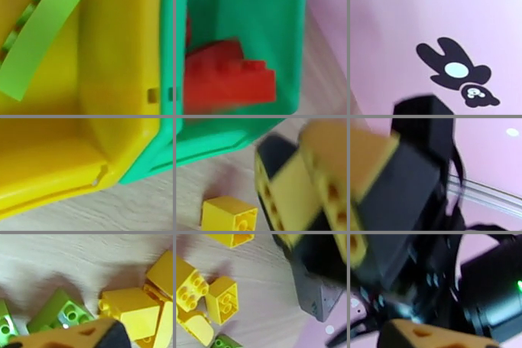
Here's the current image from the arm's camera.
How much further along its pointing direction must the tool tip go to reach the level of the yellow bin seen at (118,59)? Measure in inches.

About 3.4 inches.

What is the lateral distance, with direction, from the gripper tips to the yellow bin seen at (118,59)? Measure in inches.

2.5 inches left.

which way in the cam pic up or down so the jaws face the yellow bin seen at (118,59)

Up.

